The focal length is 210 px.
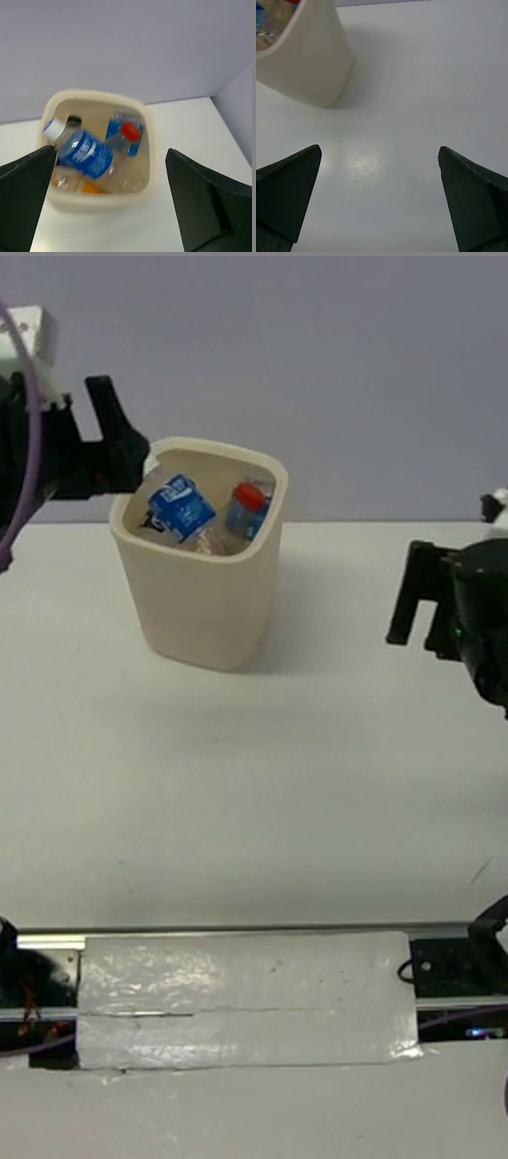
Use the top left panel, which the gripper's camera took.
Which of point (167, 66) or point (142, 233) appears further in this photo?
point (167, 66)

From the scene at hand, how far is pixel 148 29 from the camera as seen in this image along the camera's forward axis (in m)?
0.450

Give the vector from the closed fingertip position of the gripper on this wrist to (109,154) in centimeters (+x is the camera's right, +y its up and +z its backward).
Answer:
(-1.5, -2.8, -18.5)

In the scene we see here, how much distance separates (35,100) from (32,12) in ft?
0.801

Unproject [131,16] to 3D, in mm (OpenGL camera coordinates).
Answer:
(11, 217, -406)

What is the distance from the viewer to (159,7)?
0.411 m

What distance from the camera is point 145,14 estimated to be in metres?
0.416

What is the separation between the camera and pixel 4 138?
556 mm

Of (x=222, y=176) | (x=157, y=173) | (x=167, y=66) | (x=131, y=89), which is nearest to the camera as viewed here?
(x=222, y=176)

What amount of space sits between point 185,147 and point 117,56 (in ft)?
1.328

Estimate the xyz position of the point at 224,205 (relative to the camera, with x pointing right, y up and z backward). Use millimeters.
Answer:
(33, -27, -70)

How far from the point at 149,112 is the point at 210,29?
0.959 feet

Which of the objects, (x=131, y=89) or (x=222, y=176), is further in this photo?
(x=131, y=89)

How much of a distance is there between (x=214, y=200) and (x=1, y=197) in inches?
3.29

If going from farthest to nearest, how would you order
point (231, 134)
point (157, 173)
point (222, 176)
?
point (231, 134)
point (157, 173)
point (222, 176)

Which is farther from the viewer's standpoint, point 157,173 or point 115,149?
point 115,149

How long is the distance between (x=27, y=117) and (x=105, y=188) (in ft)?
1.116

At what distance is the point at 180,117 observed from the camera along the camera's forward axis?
784mm

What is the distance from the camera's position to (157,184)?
13.52 inches

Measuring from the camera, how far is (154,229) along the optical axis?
1.837 feet

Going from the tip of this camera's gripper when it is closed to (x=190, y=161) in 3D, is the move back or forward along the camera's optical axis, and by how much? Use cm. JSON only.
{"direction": "back", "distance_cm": 3.2}

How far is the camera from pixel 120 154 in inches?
15.50

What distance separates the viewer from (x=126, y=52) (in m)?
0.488

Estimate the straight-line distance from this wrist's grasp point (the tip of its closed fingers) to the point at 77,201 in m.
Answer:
0.180

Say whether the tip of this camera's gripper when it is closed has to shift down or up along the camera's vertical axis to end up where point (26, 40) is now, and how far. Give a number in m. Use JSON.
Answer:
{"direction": "up", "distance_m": 0.176}

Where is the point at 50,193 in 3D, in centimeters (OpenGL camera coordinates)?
(-10.9, -9.7, -28.9)

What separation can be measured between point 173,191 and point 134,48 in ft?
1.371
